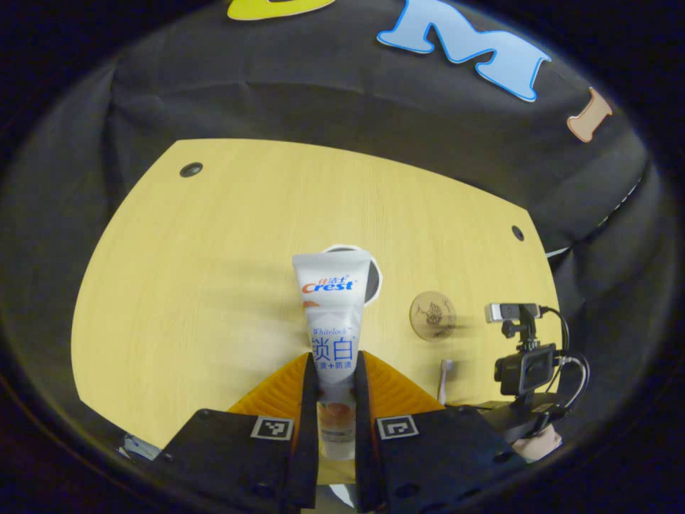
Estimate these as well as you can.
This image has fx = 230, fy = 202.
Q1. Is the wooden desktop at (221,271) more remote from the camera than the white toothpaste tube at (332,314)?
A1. yes

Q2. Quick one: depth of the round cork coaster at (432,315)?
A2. 372 mm

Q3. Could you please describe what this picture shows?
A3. A gripper holds a white Crest tube above a table that has a round coaster and some camera equipment on it, with dark fabric and colourful letters in the background.

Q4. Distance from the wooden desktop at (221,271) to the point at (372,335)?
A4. 275 mm

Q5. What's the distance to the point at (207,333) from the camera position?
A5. 288 mm

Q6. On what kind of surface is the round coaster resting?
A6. A light wood-grain tabletop.

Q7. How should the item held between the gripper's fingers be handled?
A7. It should be gripped gently, since squeezing the soft tube too hard could force out its contents.

